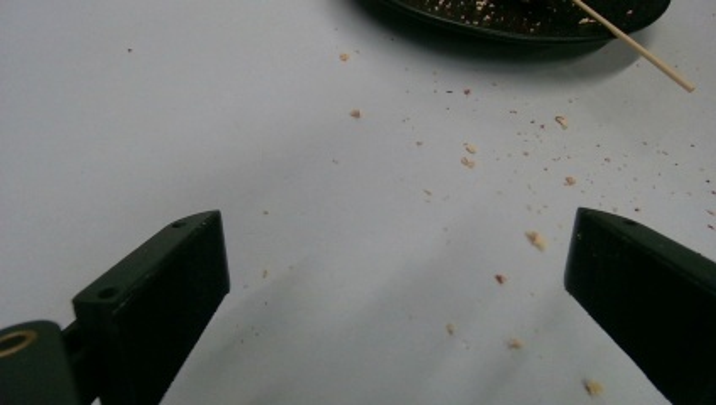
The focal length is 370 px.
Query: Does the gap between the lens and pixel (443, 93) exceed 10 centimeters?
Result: yep
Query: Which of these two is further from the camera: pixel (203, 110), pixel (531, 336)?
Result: pixel (203, 110)
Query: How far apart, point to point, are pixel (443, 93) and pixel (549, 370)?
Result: 12.6 centimeters
